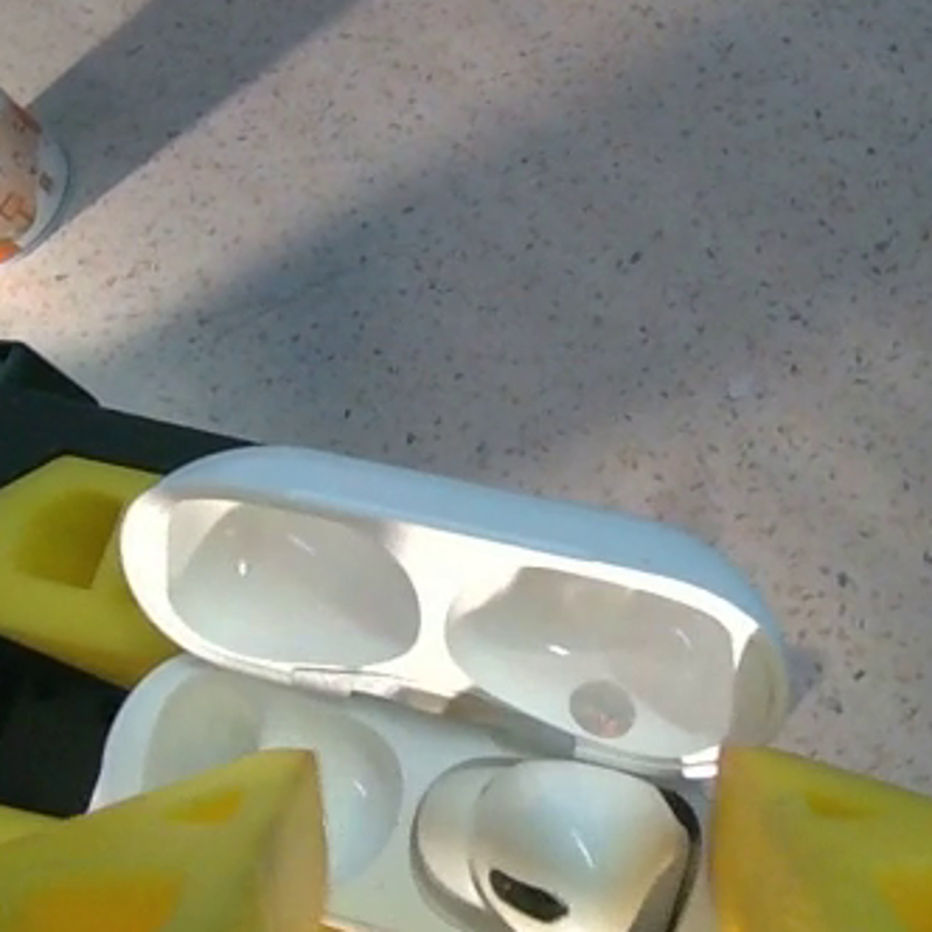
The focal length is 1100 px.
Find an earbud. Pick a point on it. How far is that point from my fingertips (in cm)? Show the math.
Where the fingertips would meet: at (517, 807), depth ≈ 9.3 cm
Earbud: at (574, 849), depth ≈ 8.9 cm
Ahead = object depth − fingertip depth = 8.9 − 9.3 = -0.4 cm
Right of the fingertips ≈ 0.5 cm
Down from the fingertips ≈ 0.2 cm
Total distance = √(ahead² + right² + down²) = √((-0.4)² + 0.5² + 0.2²) = 0.7 cm
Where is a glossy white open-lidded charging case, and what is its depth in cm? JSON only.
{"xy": [400, 624], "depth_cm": 9.6}
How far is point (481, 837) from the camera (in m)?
0.093
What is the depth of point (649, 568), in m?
0.087
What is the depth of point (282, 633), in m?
0.101
